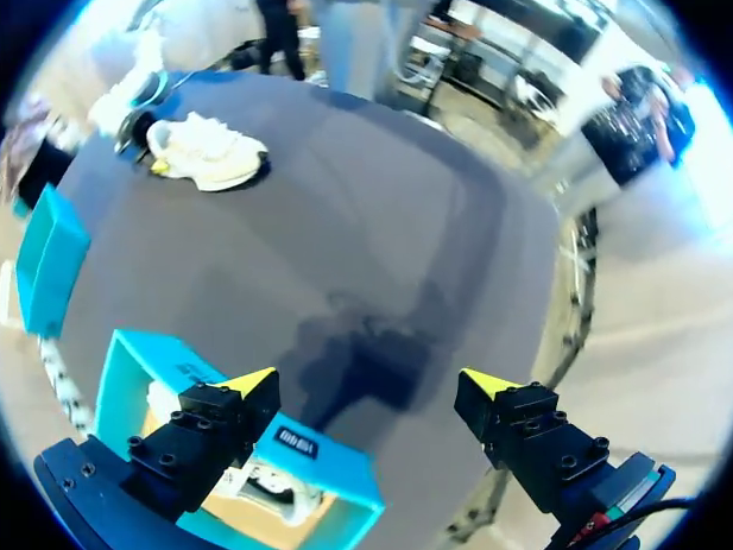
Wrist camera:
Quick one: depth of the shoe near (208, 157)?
approx. 33.2 cm
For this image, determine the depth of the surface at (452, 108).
approx. 165.1 cm
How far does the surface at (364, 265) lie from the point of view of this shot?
approx. 39.2 cm
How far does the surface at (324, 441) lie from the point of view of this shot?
approx. 29.5 cm
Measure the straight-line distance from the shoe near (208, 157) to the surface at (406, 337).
approx. 44.6 cm
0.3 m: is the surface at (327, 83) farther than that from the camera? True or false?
true
